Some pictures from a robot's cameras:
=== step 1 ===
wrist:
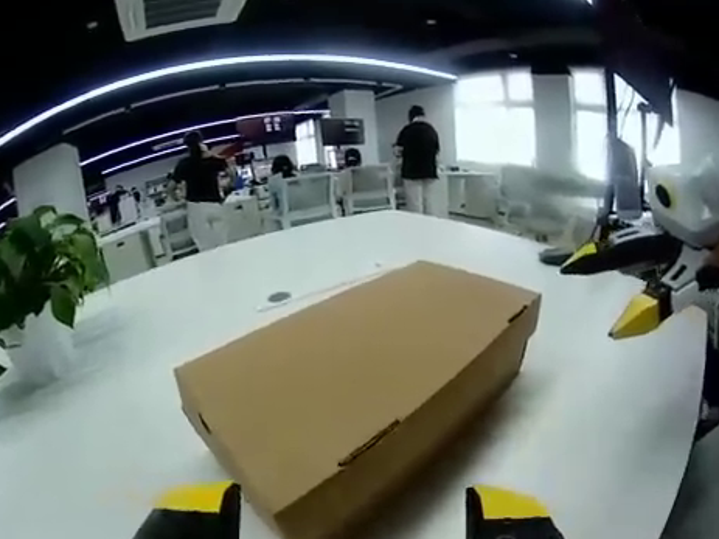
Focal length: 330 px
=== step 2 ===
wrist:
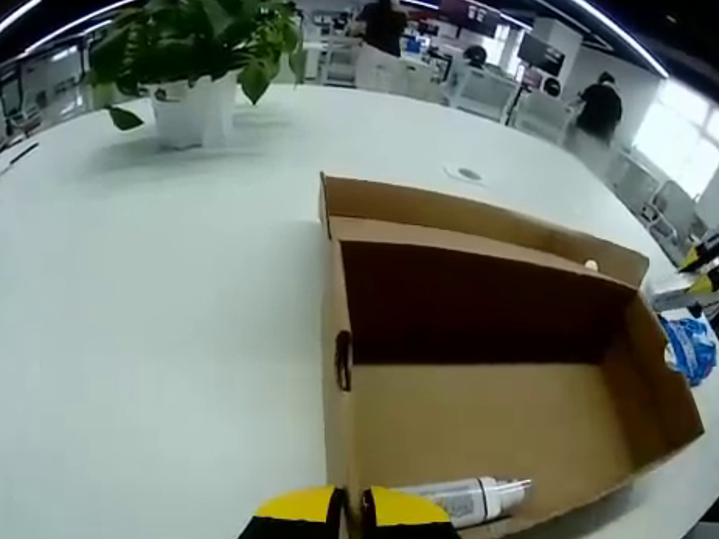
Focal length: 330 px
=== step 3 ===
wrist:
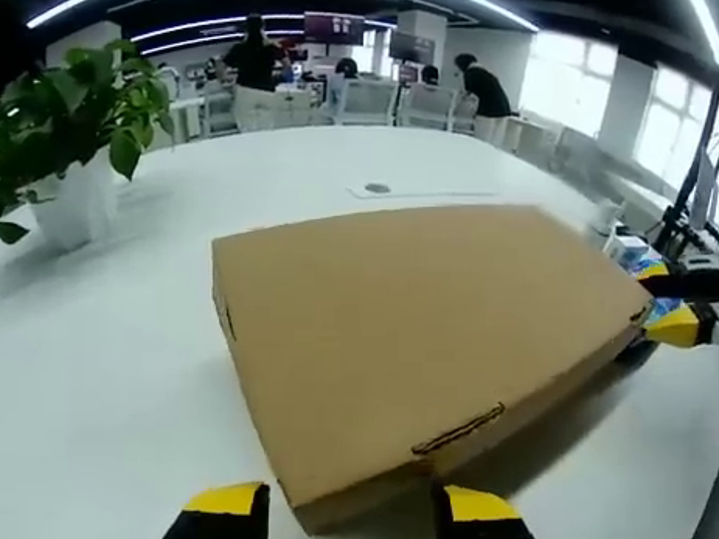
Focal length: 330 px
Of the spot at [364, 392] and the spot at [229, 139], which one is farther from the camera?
The spot at [229, 139].

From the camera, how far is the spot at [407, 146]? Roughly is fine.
0.8 metres from the camera.

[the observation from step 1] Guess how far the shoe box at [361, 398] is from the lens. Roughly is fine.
It's roughly 0.2 metres from the lens.

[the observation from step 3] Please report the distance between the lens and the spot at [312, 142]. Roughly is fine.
Looks like 0.8 metres.

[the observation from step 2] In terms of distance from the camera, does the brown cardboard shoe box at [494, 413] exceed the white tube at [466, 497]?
Yep

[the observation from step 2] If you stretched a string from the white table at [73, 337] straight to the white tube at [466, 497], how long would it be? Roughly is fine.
approx 0.3 metres

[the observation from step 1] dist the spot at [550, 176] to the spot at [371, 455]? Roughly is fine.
That's roughly 4.7 metres.

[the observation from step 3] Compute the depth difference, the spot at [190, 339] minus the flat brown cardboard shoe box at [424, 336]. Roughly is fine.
0.1 metres more distance.

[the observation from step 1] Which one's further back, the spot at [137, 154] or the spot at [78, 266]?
The spot at [137, 154] is more distant.

